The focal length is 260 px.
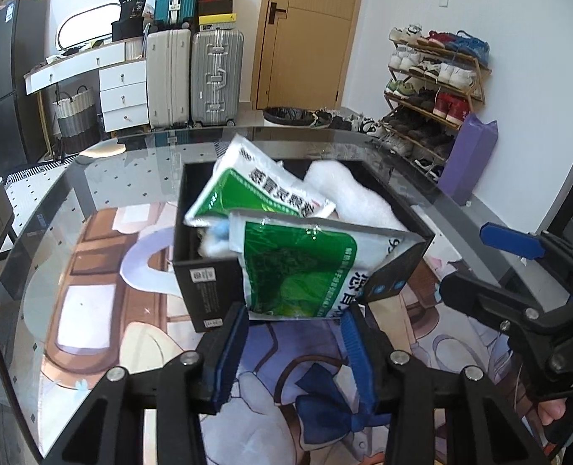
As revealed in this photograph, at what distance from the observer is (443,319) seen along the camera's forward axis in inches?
7.78

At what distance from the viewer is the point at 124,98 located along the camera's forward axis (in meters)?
1.321

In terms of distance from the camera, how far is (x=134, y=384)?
6.2 cm

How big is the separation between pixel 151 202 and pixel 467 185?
1.557 meters

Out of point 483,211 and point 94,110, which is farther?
point 94,110

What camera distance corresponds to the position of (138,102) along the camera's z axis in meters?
1.384

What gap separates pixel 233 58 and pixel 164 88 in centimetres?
49.6

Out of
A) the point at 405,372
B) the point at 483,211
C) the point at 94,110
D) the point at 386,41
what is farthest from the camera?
the point at 386,41

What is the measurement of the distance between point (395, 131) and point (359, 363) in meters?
1.813

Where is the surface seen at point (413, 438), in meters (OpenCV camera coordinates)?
(0.029, 0.047, 0.039)

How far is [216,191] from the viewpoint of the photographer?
15.2 centimetres

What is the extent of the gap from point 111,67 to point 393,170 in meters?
1.802

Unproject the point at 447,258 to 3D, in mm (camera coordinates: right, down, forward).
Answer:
(193, 29, 267)

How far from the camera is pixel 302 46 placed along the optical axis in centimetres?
190.7

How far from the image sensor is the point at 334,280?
10.0cm

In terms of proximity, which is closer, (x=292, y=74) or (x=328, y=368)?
(x=328, y=368)

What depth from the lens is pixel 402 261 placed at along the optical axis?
0.176 m
